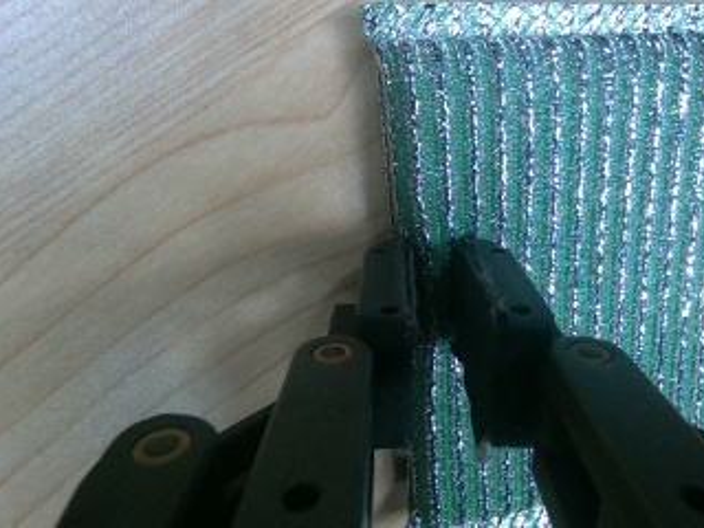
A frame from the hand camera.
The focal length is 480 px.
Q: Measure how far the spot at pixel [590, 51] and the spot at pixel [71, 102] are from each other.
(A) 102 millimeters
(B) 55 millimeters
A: (A)
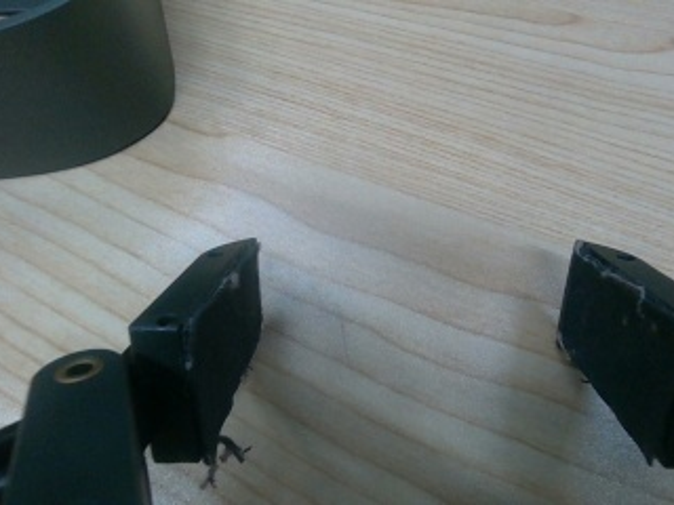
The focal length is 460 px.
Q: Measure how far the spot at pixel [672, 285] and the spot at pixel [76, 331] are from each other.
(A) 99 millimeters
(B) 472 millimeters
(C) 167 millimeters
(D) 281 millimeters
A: (C)
